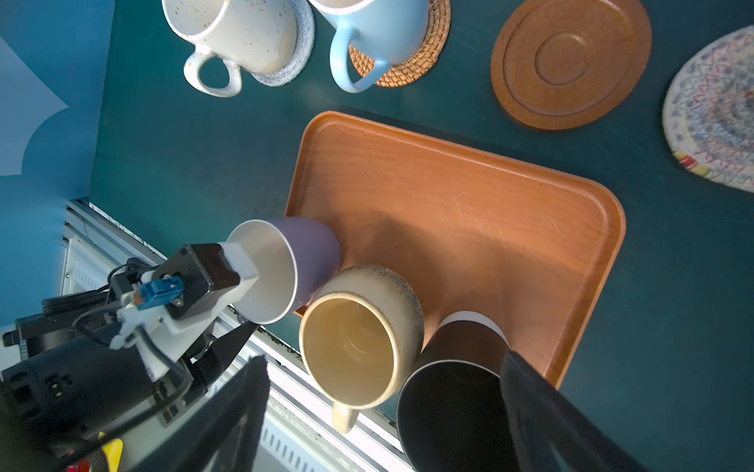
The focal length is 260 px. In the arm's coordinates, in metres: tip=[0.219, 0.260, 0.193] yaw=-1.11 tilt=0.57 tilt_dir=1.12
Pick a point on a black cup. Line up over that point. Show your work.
Black cup: pixel (454, 433)
Where the gripper would land: (442, 267)
Gap right in the image ~ 0.017 m
Gap up in the image ~ -0.102 m
Image right, in the arm's axes = (cos(yaw), sin(yaw)) = (cos(-1.11), sin(-1.11)) = (0.445, -0.896)
Image up, in the arm's axes = (-sin(yaw), cos(yaw)) = (0.896, 0.445)
Move = gap right * image right + gap up * image up = 0.017 * (0.445, -0.896) + (-0.102) * (0.896, 0.445) = (-0.084, -0.061) m
New position = tip + move = (0.219, 0.260) + (-0.084, -0.061) = (0.135, 0.199) m
Length of the move = sqrt((-0.084)**2 + (-0.061)**2) = 0.104 m
Lined up before moving (within 0.02 m)? 0.104 >= 0.02, so no
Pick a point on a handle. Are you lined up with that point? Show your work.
Handle: pixel (202, 54)
Where the gripper would land: (442, 267)
Gap right in the image ~ -0.209 m
Gap up in the image ~ 0.190 m
Image right, in the arm's axes = (cos(yaw), sin(yaw)) = (cos(-1.11), sin(-1.11)) = (0.445, -0.896)
Image up, in the arm's axes = (-sin(yaw), cos(yaw)) = (0.896, 0.445)
Move = gap right * image right + gap up * image up = -0.209 * (0.445, -0.896) + 0.190 * (0.896, 0.445) = (0.077, 0.272) m
New position = tip + move = (0.219, 0.260) + (0.077, 0.272) = (0.296, 0.532) m
Length of the move = sqrt(0.077**2 + 0.272**2) = 0.283 m
Lined up (within 0.02 m)? 0.283 >= 0.02, so no
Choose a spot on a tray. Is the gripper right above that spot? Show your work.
Tray: pixel (498, 233)
Where the gripper would land: (442, 267)
Gap right in the image ~ 0.050 m
Gap up in the image ~ 0.033 m
Image right, in the arm's axes = (cos(yaw), sin(yaw)) = (cos(-1.11), sin(-1.11)) = (0.445, -0.896)
Image up, in the arm's axes = (-sin(yaw), cos(yaw)) = (0.896, 0.445)
Move = gap right * image right + gap up * image up = 0.050 * (0.445, -0.896) + 0.033 * (0.896, 0.445) = (0.052, -0.030) m
New position = tip + move = (0.219, 0.260) + (0.052, -0.030) = (0.271, 0.230) m
Length of the move = sqrt(0.052**2 + (-0.030)**2) = 0.060 m
Lined up (within 0.02 m)? 0.060 >= 0.02, so no
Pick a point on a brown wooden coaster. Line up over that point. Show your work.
Brown wooden coaster: pixel (571, 48)
Where the gripper would land: (442, 267)
Gap right in the image ~ 0.103 m
Gap up in the image ~ 0.176 m
Image right, in the arm's axes = (cos(yaw), sin(yaw)) = (cos(-1.11), sin(-1.11)) = (0.445, -0.896)
Image up, in the arm's axes = (-sin(yaw), cos(yaw)) = (0.896, 0.445)
Move = gap right * image right + gap up * image up = 0.103 * (0.445, -0.896) + 0.176 * (0.896, 0.445) = (0.204, -0.014) m
New position = tip + move = (0.219, 0.260) + (0.204, -0.014) = (0.423, 0.246) m
Length of the move = sqrt(0.204**2 + (-0.014)**2) = 0.204 m
Lined up before moving (within 0.02 m)? 0.204 >= 0.02, so no
